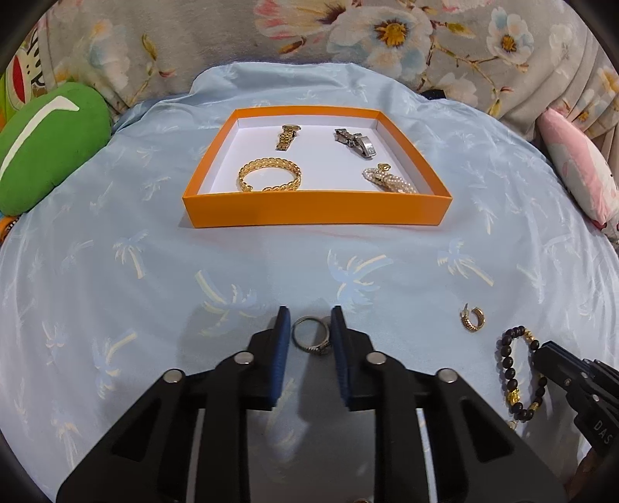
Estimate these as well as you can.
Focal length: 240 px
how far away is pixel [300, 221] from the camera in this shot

0.173 meters

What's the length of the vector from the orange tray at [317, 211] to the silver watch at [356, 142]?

0.141 meters

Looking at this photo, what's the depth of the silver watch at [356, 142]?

0.255 meters

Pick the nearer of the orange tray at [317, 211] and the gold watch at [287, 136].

the orange tray

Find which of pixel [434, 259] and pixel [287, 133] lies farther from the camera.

pixel [287, 133]

